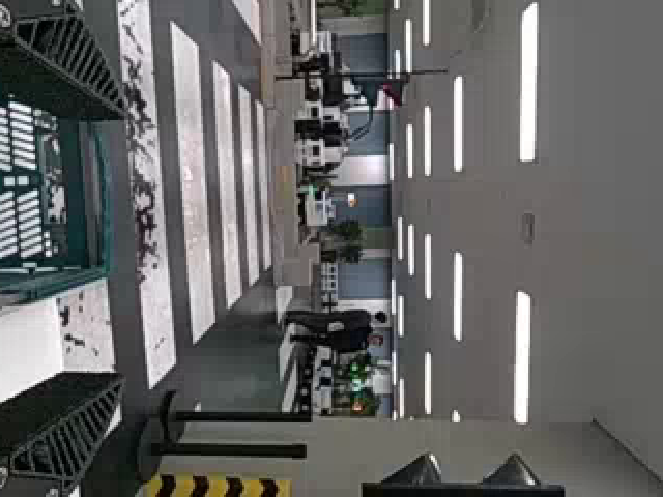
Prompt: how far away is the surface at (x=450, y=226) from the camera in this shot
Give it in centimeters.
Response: About 687.3 centimeters.

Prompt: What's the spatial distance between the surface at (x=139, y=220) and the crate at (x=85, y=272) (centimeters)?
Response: About 216.0 centimeters.

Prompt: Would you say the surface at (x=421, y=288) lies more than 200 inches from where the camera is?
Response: Yes.

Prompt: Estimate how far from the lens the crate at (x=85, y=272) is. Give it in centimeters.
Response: About 39.4 centimeters.

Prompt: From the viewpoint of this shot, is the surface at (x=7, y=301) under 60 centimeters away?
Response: Yes.

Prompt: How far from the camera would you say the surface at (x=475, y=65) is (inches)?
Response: About 215.6 inches.

